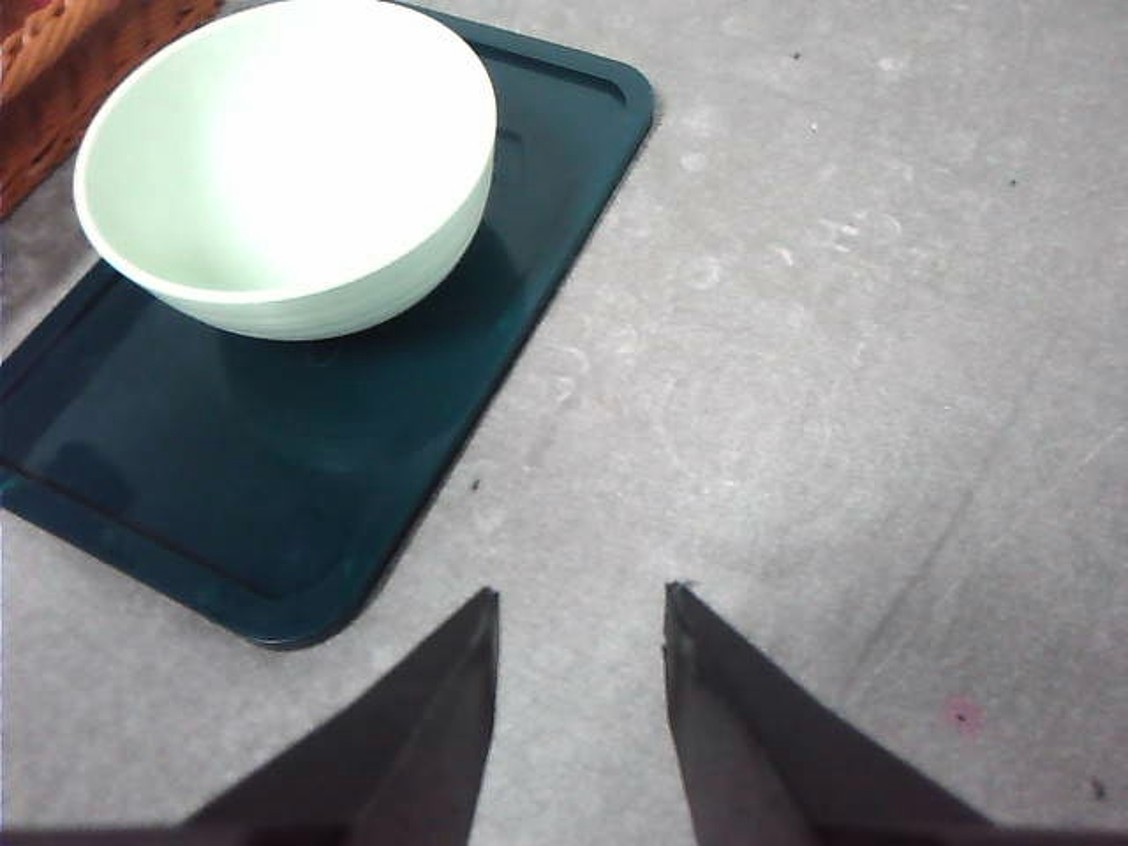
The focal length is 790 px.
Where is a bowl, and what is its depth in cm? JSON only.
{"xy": [284, 175], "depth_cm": 29.9}
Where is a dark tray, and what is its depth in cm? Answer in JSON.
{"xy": [252, 476], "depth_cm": 26.2}
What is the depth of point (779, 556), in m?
0.247
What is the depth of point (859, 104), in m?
0.337
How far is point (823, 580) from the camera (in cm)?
24.2
